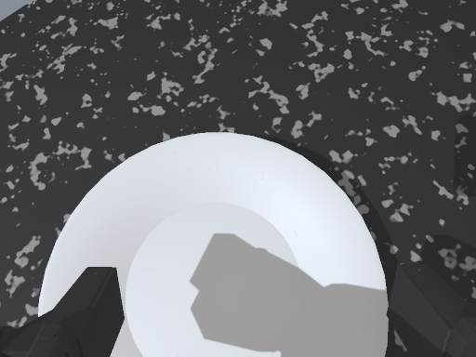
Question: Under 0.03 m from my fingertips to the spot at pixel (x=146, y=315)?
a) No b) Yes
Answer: a

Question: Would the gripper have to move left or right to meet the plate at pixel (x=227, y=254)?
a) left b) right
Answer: a

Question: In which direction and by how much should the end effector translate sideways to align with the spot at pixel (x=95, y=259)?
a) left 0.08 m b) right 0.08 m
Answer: a

